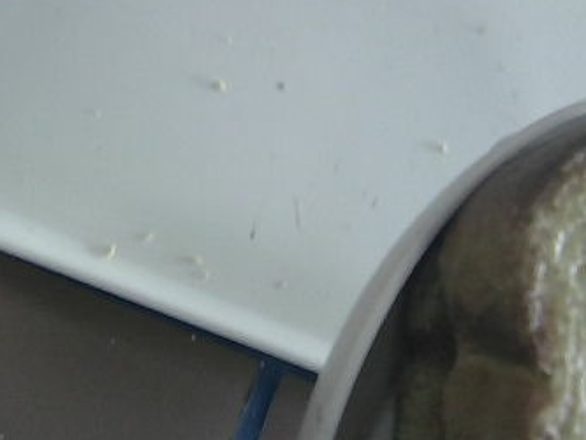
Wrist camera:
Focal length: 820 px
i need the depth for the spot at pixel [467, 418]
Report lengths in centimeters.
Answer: About 15.8 cm.
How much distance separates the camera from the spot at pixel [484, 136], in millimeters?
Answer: About 324 mm.
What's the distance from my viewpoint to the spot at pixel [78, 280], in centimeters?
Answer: About 24.4 cm.
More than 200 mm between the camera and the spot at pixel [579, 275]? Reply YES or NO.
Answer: NO.
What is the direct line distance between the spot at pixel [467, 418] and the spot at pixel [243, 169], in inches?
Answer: About 5.2 in.
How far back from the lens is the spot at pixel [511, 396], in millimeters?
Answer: About 152 mm.
